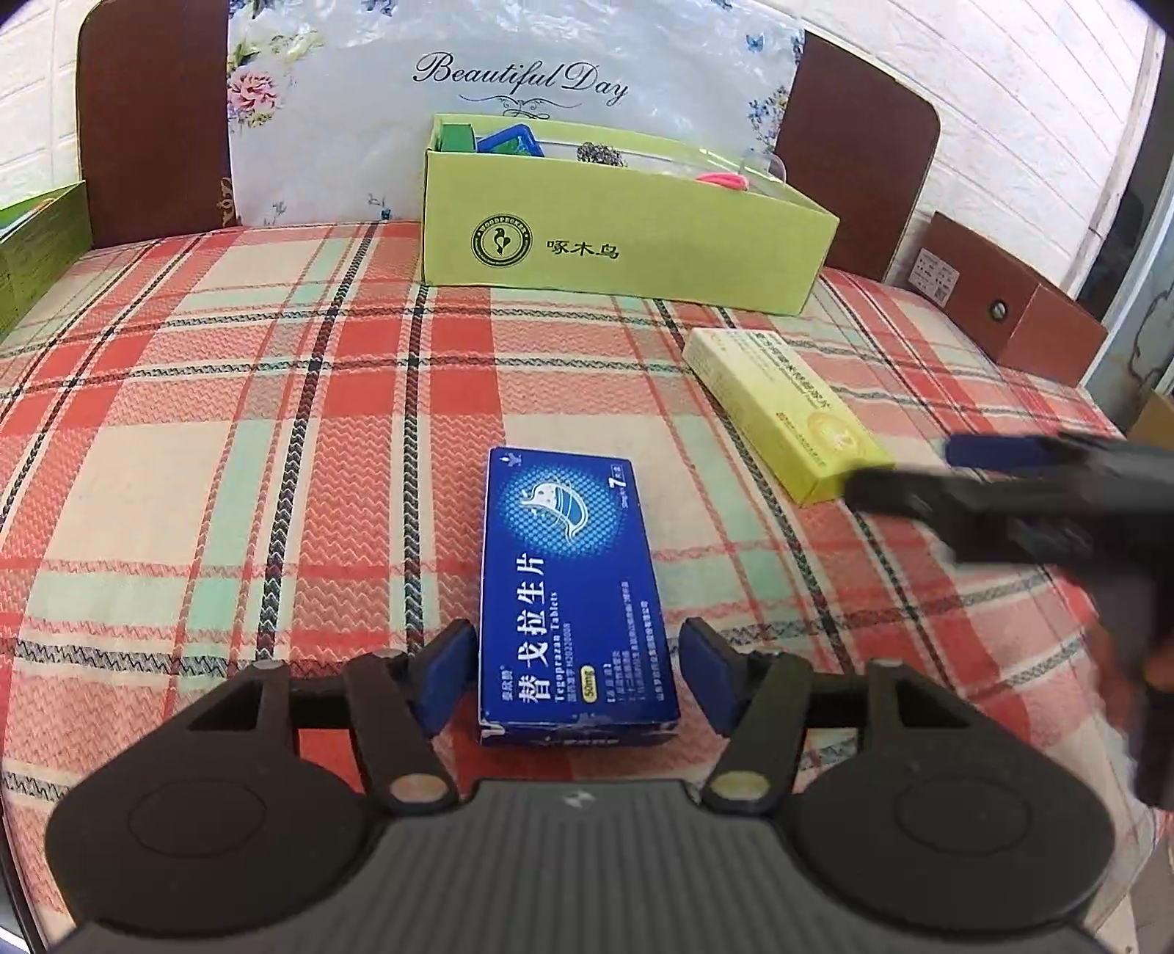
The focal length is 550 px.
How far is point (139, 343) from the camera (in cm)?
23.5
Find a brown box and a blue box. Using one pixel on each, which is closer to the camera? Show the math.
Brown box: at (1012, 312), depth ≈ 42.6 cm
Blue box: at (577, 667), depth ≈ 14.3 cm
Depths: 14.3 < 42.6
Answer: blue box
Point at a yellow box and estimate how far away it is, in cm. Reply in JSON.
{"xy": [800, 428], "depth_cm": 24.9}
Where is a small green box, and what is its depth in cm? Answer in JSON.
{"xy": [569, 223], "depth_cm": 30.2}
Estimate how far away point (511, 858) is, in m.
0.048
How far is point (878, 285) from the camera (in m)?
0.507
